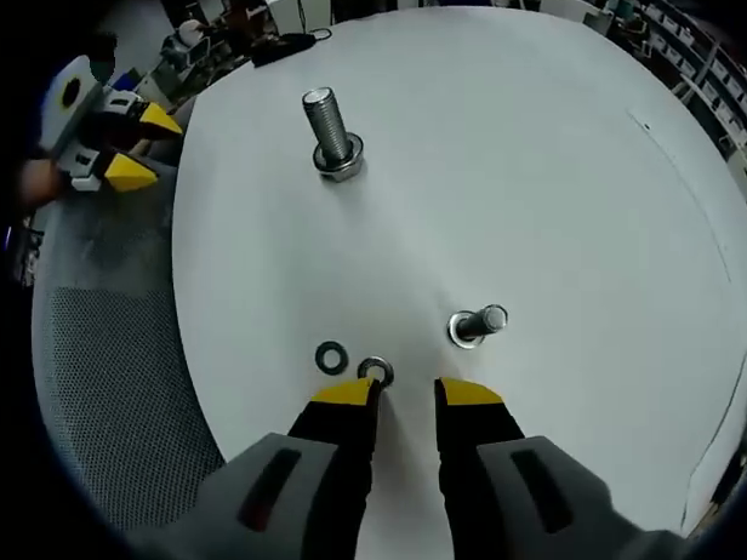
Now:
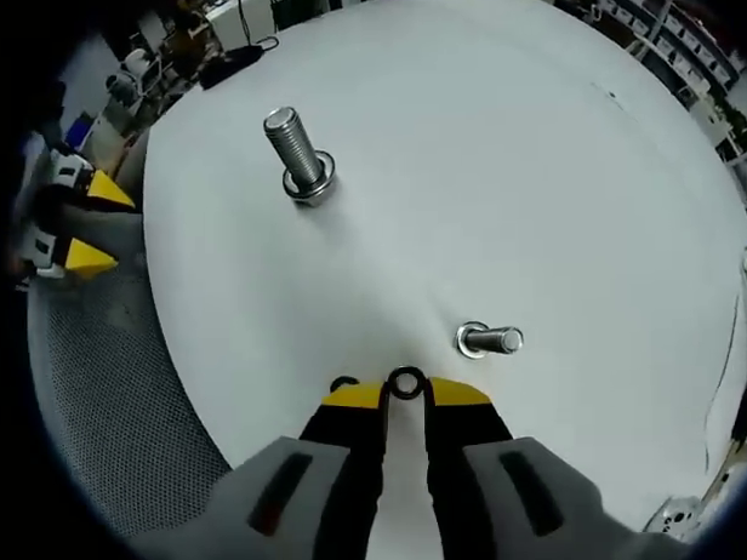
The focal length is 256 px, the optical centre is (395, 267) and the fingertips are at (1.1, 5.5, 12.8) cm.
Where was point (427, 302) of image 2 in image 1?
[428, 287]
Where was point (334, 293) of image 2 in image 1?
[344, 265]
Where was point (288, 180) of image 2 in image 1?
[318, 154]
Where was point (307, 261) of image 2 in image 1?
[324, 230]
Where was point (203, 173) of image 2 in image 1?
[241, 142]
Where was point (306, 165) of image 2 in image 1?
[335, 141]
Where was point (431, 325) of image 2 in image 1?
[428, 311]
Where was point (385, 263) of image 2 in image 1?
[396, 243]
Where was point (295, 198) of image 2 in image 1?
[322, 171]
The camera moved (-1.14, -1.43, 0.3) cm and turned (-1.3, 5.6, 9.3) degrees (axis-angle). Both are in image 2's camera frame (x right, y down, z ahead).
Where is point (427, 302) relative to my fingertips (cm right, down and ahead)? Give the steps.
Same point in image 1: (428, 287)
Lens distortion: small
With the camera's turn undone = (428, 287) rotated by (1.3, -5.6, -9.3) degrees = (405, 278)
Parallax in y = 278 − 302 = -24 px
Pixels from centre = 278 − 267 = 11 px
Depth = (focal length × move down − pixels from centre × move ahead) / parallax = (256 × (-1.43) − 11 × 0.3) / (-24) = (-366.08 − 3.3) / (-24) = -369.38 / (-24) = 15.4 cm
Right of the camera = (x − centre x) × depth / focal length = (427 − 395) × 15.4 / 256 = 1.9 cm
Down from the camera = (y − centre y) × depth / focal length = (302 − 267) × 15.4 / 256 = 2.1 cm
Offset = (right, down, depth) − fingertips = (1.9, 2.1, 15.4) − (1.1, 5.5, 12.8) = (0.8, -3.4, 2.6) cm
Is that point where the fingertips would close? no
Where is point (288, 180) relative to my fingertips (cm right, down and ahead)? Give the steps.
Same point in image 1: (318, 154)
Lens distortion: too large to triangulate
Estimated depth ≈ 15.4 cm
Right of the camera ≈ -7.3 cm
Down from the camera ≈ -5.9 cm
Offset = (right, down, depth) − fingertips = (-7.3, -5.9, 15.4) − (1.1, 5.5, 12.8) = (-8.4, -11.4, 2.6) cm
Is that point where the fingertips would close? no
